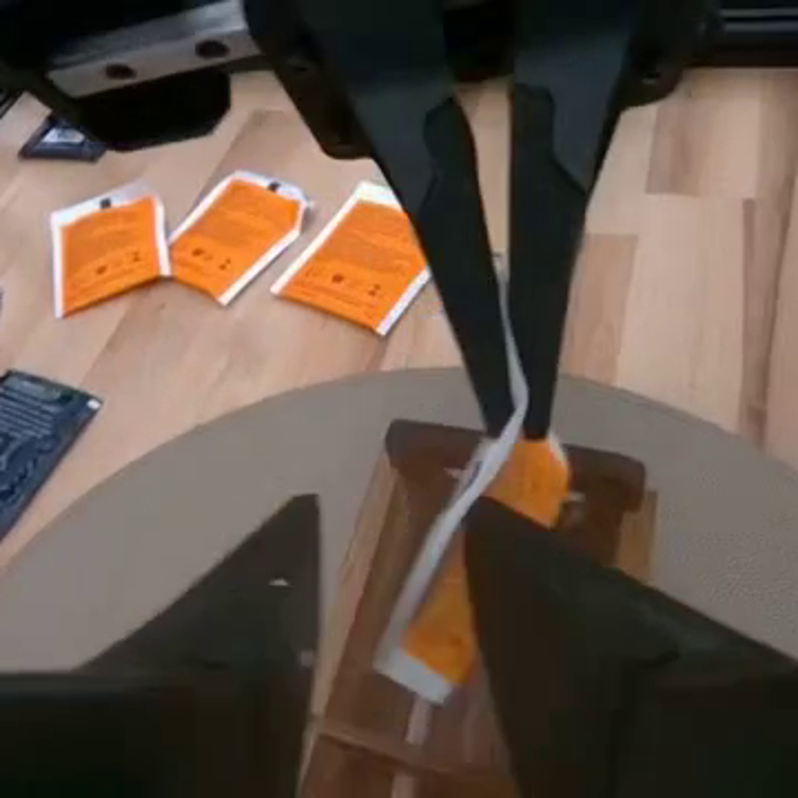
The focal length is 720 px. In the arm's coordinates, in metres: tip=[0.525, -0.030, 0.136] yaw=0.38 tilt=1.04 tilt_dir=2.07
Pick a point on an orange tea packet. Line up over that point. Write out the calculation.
Orange tea packet: pixel (360, 275)
Where the gripper would land: (455, 745)
Offset right in the picture ≈ -0.023 m
Offset up in the picture ≈ 0.203 m
Picture right, in the arm's axes = (cos(yaw), sin(yaw)) = (cos(0.38), sin(0.38)) = (0.929, 0.371)
Picture up, in the arm's axes = (-sin(yaw), cos(yaw)) = (-0.371, 0.929)
Move = offset right × picture right + offset up × picture up = -0.023 × (0.929, 0.371) + 0.203 × (-0.371, 0.929) = (-0.097, 0.180) m
Goal = tip + move = (0.525, -0.030) + (-0.097, 0.180) = (0.428, 0.150) m
Length of the move = √((-0.097)² + 0.180²) = 0.204 m
Lined up before the move (within 0.02 m)? 0.204 ≥ 0.02, so no
